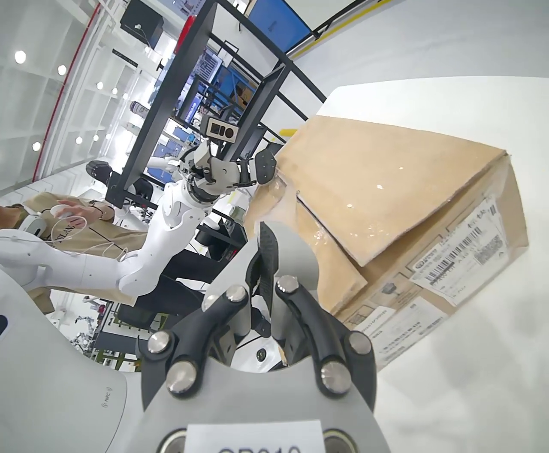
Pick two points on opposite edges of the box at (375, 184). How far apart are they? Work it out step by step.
Actual span ≈ 33.4 cm
Edges: (316, 116), (472, 295)
Span in pixels = √((472 − 316)² + (295 − 116)²) = 237 px
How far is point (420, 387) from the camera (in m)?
0.234
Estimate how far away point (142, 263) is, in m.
0.547
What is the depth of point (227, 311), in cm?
7.7
